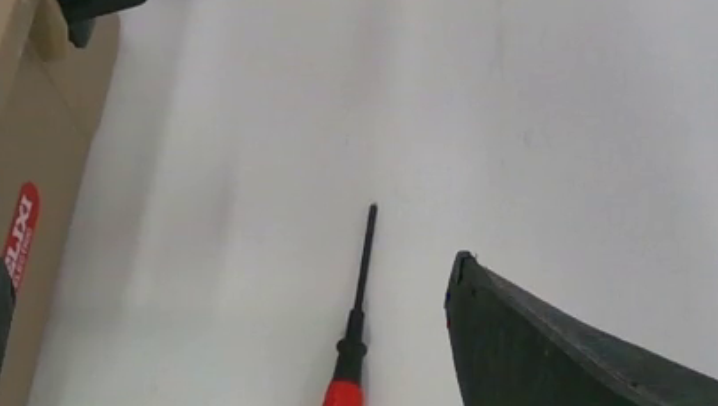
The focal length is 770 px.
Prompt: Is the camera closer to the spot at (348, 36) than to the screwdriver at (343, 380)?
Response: No.

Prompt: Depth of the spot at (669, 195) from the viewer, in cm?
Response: The distance between the lens and the spot at (669, 195) is 45.4 centimetres.

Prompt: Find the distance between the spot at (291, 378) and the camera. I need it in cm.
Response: From where the picture was taken, the spot at (291, 378) is about 41.2 centimetres away.

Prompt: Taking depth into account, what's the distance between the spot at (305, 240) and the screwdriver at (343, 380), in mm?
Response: The straight-line distance between the spot at (305, 240) and the screwdriver at (343, 380) is 91 millimetres.

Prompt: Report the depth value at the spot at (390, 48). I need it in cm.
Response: Along the camera's viewing axis, the spot at (390, 48) is 51.1 centimetres out.

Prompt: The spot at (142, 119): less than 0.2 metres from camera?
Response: No.

